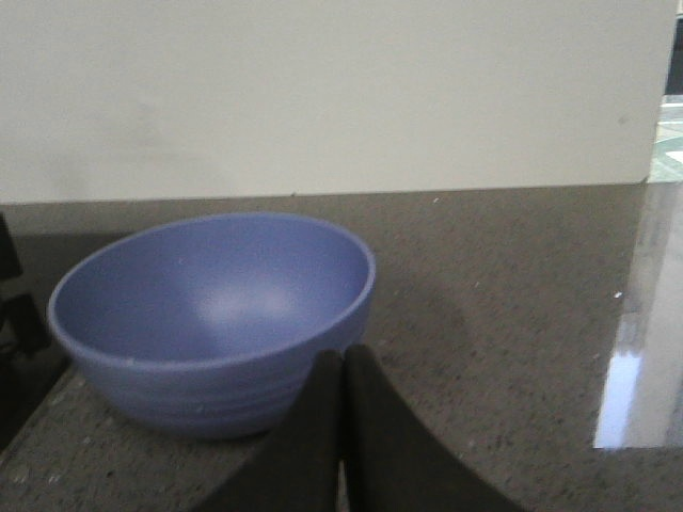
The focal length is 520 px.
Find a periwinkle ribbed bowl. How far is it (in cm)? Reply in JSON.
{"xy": [197, 320], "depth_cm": 31.5}
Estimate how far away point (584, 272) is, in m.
0.386
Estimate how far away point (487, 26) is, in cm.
49.8
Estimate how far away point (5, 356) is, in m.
0.311
